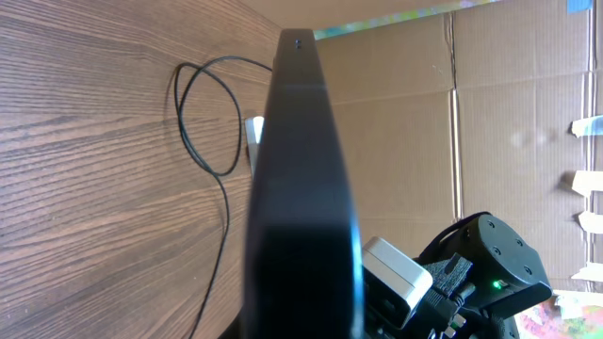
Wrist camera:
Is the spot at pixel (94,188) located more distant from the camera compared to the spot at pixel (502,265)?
Yep
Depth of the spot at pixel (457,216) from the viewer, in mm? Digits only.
917
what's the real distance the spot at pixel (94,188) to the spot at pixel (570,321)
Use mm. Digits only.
1186
